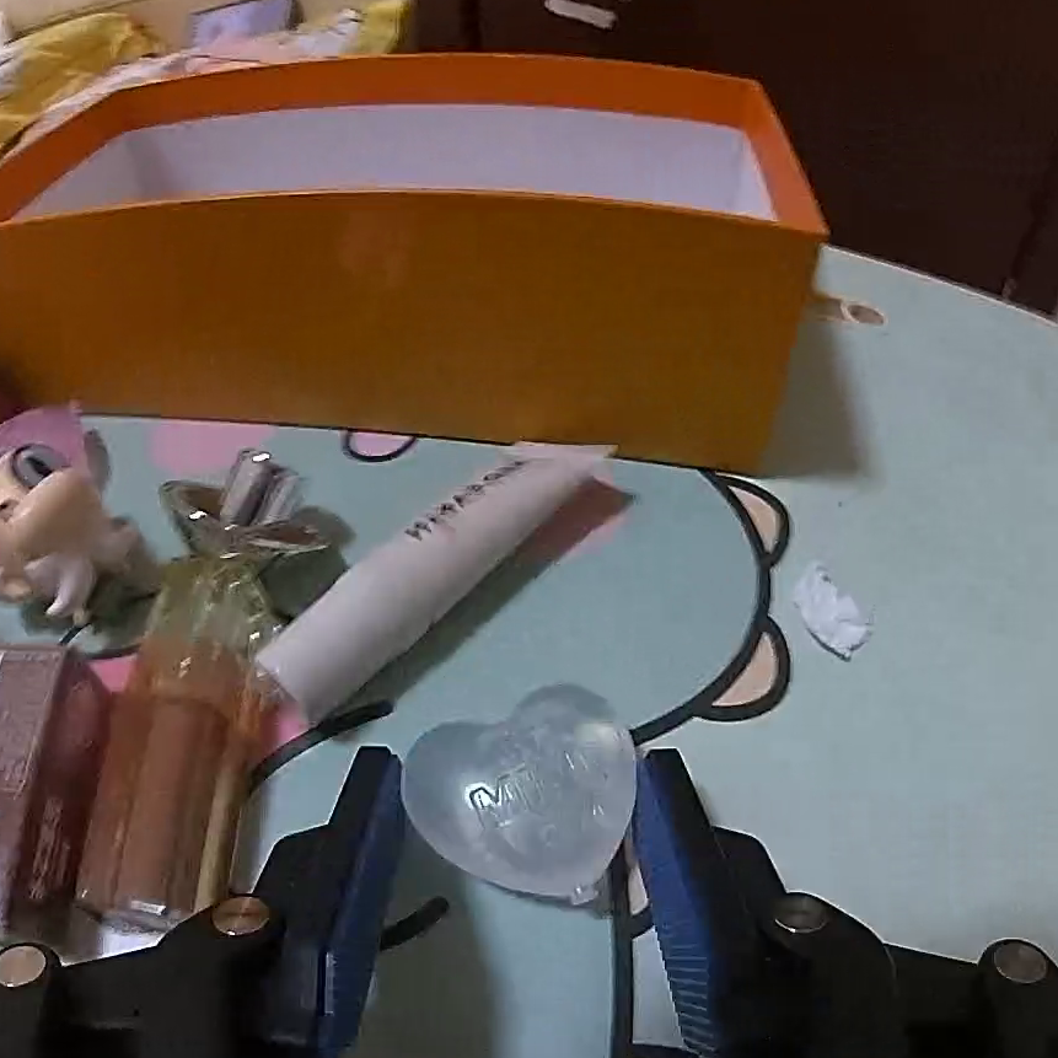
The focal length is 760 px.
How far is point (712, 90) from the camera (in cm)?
20.0
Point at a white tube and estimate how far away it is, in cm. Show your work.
Pixel: (442, 576)
Opposite edges: (400, 530), (462, 600)
Apparent size = sqrt((462 - 400)^2 + (600 - 530)^2) = 94 px
Physical size ≈ 1.8 cm
Distance = focal length * physical size / apparent size = 760 * 1.8 / 94 = 14.6 cm
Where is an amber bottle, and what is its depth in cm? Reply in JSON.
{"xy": [184, 742], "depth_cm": 11.8}
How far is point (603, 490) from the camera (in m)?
0.172
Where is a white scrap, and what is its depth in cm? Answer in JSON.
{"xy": [830, 607], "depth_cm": 15.1}
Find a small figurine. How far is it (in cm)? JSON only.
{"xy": [37, 509], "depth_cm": 13.1}
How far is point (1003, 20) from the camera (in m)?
0.469
